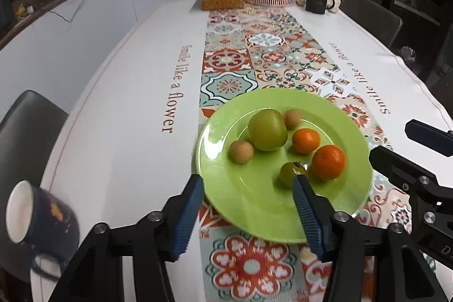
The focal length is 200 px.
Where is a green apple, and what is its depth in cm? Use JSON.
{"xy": [267, 129], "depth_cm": 21.6}
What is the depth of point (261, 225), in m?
0.174
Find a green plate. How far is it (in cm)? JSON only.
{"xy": [347, 122], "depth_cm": 26.0}
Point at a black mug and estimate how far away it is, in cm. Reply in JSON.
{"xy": [317, 1], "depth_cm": 62.8}
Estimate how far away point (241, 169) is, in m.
0.227
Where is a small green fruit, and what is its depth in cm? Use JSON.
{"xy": [288, 173], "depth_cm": 20.3}
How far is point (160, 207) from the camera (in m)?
0.199
